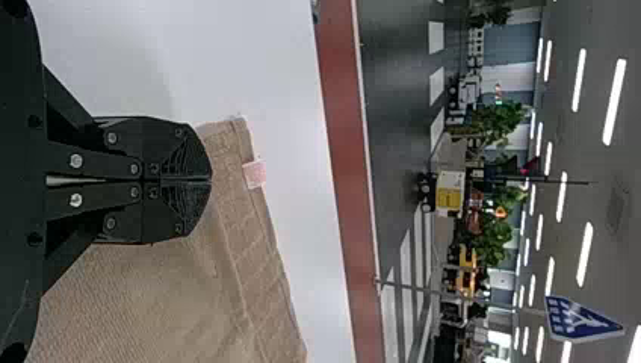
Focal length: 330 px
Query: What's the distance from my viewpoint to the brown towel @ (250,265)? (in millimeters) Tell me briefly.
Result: Along the camera's viewing axis, the brown towel @ (250,265) is 325 mm out.
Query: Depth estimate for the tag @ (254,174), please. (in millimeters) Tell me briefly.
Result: Looking through the camera, the tag @ (254,174) is about 319 mm away.
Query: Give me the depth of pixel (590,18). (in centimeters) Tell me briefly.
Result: From the lens, pixel (590,18) is about 626.3 cm away.
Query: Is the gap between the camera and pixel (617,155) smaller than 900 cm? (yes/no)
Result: Yes
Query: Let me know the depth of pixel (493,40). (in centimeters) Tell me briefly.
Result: Pixel (493,40) lies at roughly 1207.3 cm from the camera.
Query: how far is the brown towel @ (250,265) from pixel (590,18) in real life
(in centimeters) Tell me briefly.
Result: The segment joining pixel (590,18) and the brown towel @ (250,265) has a length of 856.3 cm.
